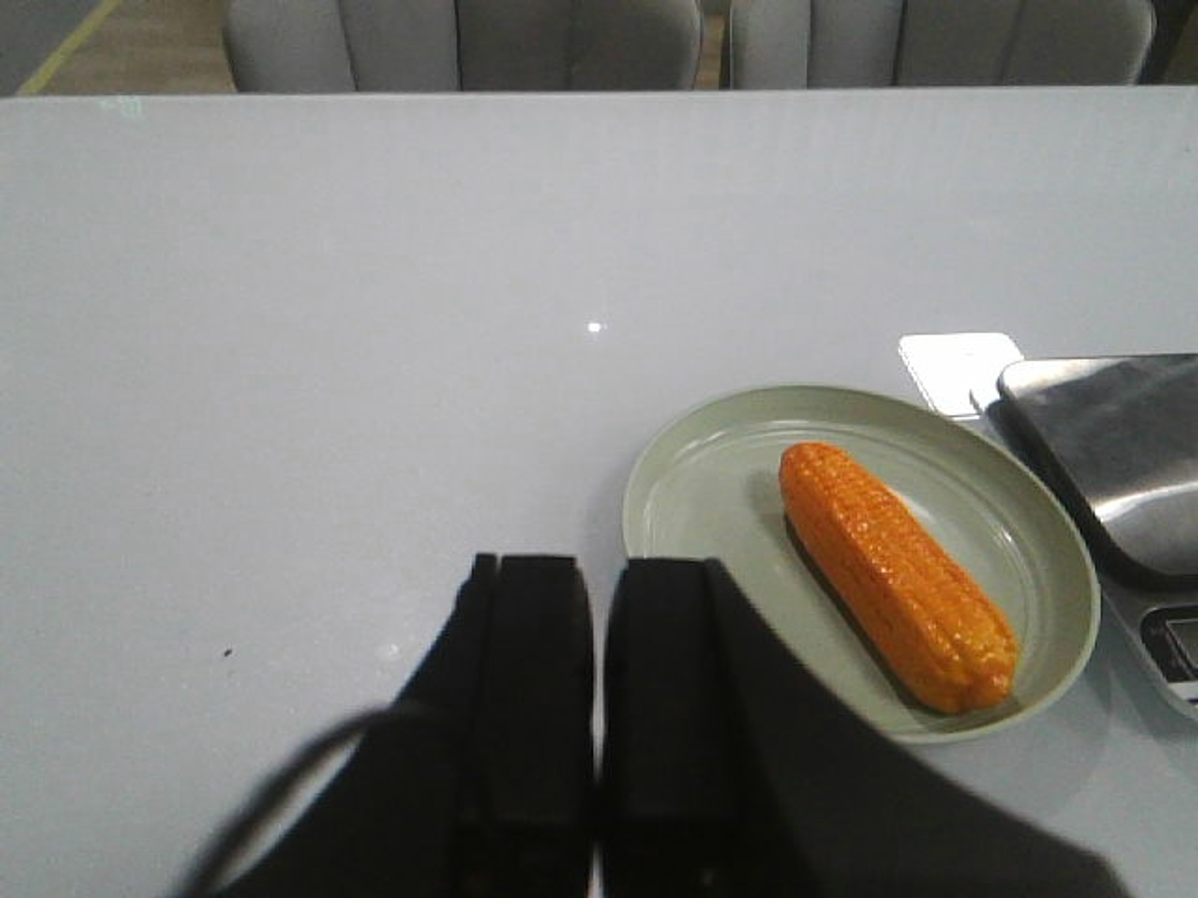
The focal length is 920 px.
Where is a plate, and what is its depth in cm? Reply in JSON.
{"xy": [701, 496], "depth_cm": 43.4}
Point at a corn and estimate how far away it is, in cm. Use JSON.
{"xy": [918, 603], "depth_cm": 34.7}
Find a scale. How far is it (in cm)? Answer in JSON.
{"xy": [1105, 429], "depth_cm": 44.1}
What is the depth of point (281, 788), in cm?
33.5
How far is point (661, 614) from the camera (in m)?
0.100
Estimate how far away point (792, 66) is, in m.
1.104
